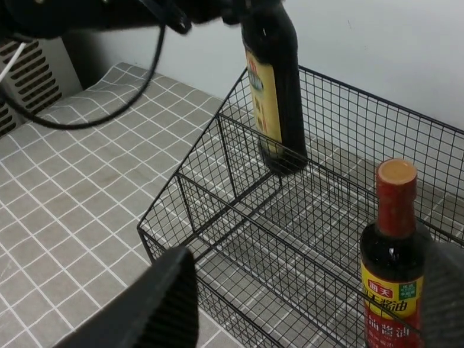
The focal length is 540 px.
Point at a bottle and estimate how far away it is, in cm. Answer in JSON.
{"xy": [270, 38], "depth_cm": 54.9}
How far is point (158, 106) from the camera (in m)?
1.112
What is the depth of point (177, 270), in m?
0.102
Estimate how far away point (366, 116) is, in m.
0.829
